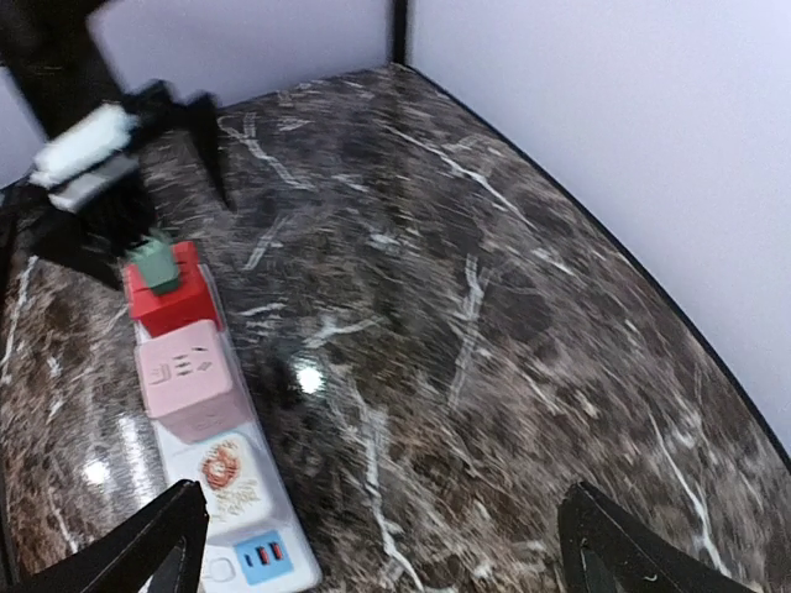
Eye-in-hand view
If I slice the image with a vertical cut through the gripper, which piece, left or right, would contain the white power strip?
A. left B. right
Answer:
A
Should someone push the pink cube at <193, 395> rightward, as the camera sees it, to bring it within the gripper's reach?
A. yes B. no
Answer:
A
